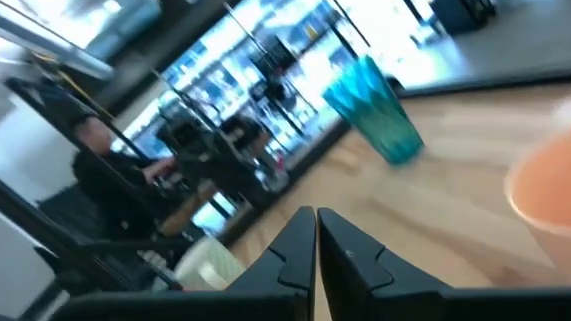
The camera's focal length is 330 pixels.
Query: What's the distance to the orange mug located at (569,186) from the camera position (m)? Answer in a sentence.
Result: The camera is separated from the orange mug located at (569,186) by 0.20 m.
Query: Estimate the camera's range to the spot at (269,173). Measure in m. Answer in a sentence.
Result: The camera sees the spot at (269,173) at a depth of 0.80 m.
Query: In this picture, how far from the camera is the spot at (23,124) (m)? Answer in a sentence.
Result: The estimated depth of the spot at (23,124) from the camera is 3.44 m.
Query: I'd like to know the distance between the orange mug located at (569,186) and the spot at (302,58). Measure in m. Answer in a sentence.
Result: A string stretched from the orange mug located at (569,186) to the spot at (302,58) would measure 4.30 m.
